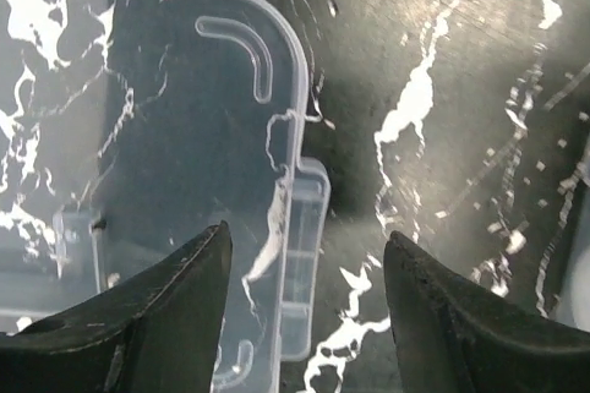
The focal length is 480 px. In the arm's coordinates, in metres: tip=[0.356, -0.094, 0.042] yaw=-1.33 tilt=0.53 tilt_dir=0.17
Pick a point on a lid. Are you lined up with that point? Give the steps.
Lid: at (116, 114)
Where the gripper would land: (303, 206)
Gap right in the picture ≈ -0.063 m
Gap up in the picture ≈ 0.034 m
Picture right, in the arm's axes = (cos(yaw), sin(yaw)) = (cos(-1.33), sin(-1.33)) = (0.238, -0.971)
Picture up, in the arm's axes = (-sin(yaw), cos(yaw)) = (0.971, 0.238)
Move = gap right × picture right + gap up × picture up = -0.063 × (0.238, -0.971) + 0.034 × (0.971, 0.238) = (0.018, 0.069) m
New position = tip + move = (0.356, -0.094) + (0.018, 0.069) = (0.374, -0.025) m
Length of the move = √(0.018² + 0.069²) = 0.071 m
Lined up (within 0.02 m)? 0.071 ≥ 0.02, so no
